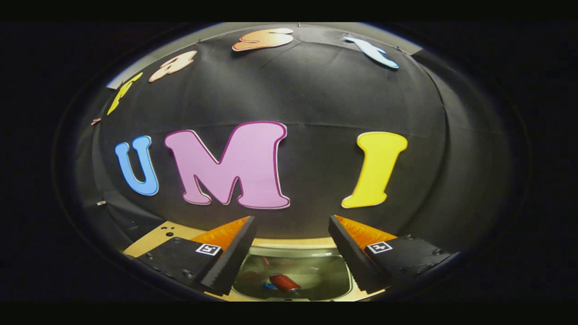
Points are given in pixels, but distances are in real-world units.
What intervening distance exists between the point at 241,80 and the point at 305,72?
0.153 metres

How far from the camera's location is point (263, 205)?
37.5 cm

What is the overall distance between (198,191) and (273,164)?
27.1 cm

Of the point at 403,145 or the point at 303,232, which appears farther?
the point at 303,232

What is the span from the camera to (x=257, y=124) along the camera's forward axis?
0.295 meters

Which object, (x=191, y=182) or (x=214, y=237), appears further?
(x=191, y=182)

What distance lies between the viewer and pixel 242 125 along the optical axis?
29.4 cm

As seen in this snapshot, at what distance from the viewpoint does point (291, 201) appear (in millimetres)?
368

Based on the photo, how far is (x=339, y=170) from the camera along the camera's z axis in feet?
1.092

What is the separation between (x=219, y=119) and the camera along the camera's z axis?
0.287 m

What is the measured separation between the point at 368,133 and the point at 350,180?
15.0 cm

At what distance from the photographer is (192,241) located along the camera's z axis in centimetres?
6.3

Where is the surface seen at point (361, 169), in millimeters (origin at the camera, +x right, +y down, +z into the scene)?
(192, 16, 329)

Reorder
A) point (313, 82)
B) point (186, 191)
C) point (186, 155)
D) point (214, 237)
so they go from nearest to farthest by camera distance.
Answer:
point (214, 237), point (313, 82), point (186, 155), point (186, 191)

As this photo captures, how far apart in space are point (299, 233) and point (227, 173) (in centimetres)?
33.4

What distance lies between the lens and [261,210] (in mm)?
384

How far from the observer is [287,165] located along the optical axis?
331 mm

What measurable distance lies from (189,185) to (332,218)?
0.433m

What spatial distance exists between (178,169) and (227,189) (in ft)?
0.640

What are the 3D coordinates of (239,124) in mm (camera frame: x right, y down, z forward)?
(-113, -102, 294)

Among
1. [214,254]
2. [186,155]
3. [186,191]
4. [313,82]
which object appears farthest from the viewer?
[186,191]

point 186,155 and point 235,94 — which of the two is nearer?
point 235,94

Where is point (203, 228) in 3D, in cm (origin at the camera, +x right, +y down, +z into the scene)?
(-39.3, 32.9, 45.4)
